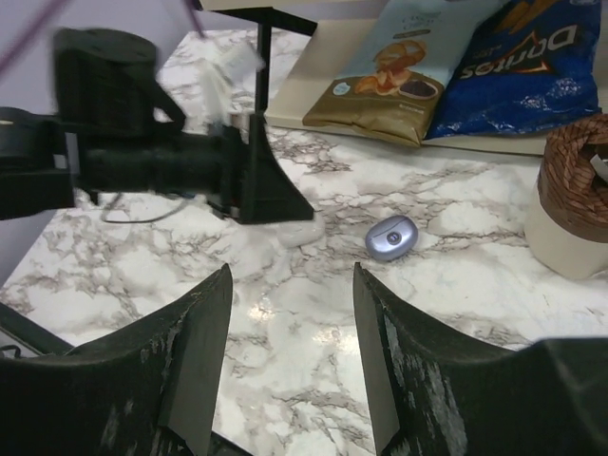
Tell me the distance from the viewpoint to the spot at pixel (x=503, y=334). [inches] around 14.8 in
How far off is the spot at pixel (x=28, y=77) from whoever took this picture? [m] around 0.658 m
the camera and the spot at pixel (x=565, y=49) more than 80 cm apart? no
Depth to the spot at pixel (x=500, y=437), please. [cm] around 4.5 cm
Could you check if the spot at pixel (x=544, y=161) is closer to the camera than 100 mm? no
